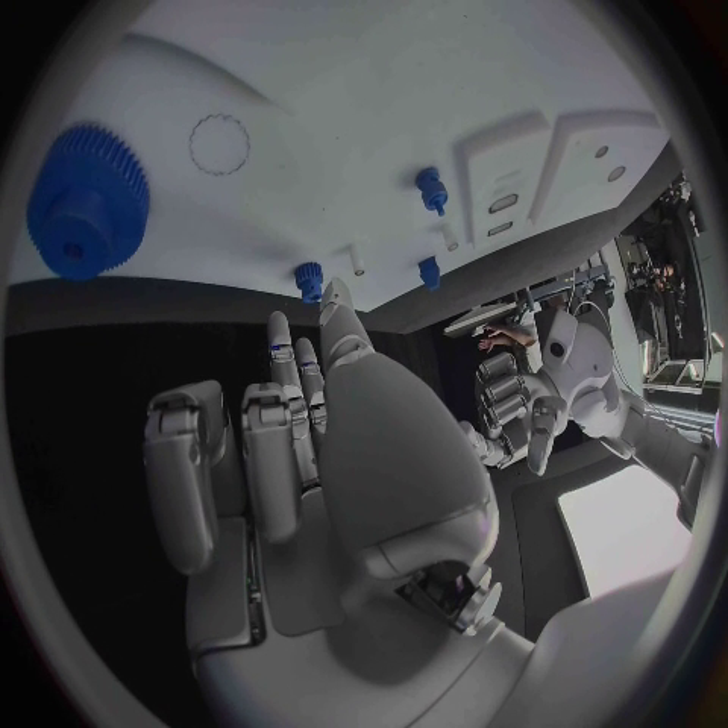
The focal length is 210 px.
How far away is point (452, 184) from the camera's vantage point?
3.85 inches

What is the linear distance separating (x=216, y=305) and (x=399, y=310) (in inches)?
11.99

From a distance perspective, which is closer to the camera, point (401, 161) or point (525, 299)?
point (401, 161)

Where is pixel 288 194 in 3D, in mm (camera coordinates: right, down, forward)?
(-34, -66, 81)

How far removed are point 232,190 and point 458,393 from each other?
2.996 meters

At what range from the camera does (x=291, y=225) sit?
0.332ft

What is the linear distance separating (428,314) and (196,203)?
48.7cm

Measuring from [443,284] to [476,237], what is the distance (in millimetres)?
149

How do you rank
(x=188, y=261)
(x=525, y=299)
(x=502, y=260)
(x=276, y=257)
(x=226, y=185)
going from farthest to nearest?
(x=525, y=299), (x=502, y=260), (x=276, y=257), (x=188, y=261), (x=226, y=185)

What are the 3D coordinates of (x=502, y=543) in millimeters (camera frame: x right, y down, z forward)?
(1390, 1382, 1382)

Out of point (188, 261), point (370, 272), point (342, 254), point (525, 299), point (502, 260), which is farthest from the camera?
point (525, 299)

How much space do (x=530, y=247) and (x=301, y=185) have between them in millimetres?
320

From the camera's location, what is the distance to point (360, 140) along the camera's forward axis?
0.064m

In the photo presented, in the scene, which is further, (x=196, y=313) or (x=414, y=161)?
(x=196, y=313)

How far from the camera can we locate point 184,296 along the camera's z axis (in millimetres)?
121

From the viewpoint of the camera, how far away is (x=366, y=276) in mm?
194

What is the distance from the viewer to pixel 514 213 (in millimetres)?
117

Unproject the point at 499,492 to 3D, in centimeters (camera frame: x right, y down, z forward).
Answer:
(185.6, 134.0, 210.5)

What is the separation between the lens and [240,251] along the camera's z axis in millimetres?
103

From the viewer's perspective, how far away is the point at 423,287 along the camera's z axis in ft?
0.944

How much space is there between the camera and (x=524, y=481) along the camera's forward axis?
2.032 m

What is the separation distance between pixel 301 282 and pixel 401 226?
0.081 meters

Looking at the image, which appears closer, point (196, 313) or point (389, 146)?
point (389, 146)
